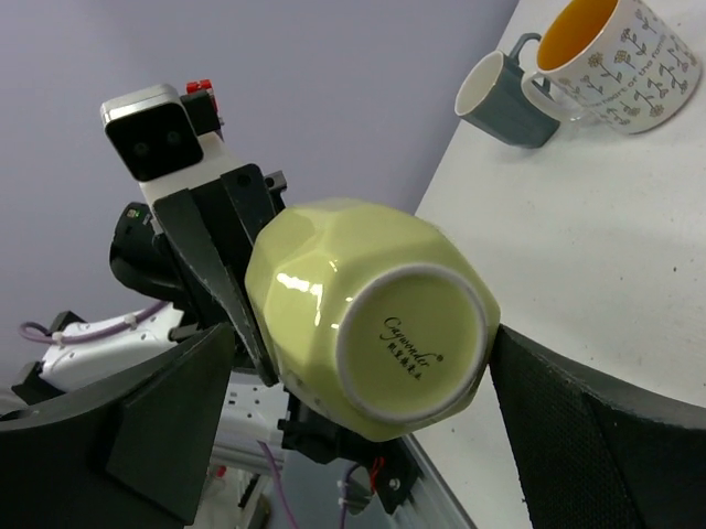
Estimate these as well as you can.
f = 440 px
lens-to-spot at pixel column 520, row 31 distance: 28.3in
farther target (the spot at pixel column 674, row 384, the spot at pixel column 474, row 71): The spot at pixel column 474, row 71
farther item, the spot at pixel column 429, row 431 vs the spot at pixel column 498, row 30: The spot at pixel column 498, row 30
